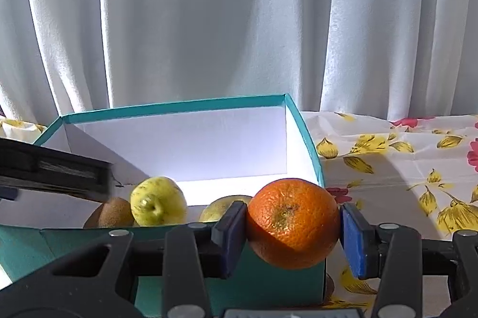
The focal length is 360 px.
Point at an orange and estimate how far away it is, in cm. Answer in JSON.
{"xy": [293, 216], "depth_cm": 11.5}
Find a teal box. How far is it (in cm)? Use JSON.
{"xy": [219, 147], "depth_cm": 42.0}
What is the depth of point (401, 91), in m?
0.567
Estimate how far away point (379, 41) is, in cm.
52.4
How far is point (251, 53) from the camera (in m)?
0.535
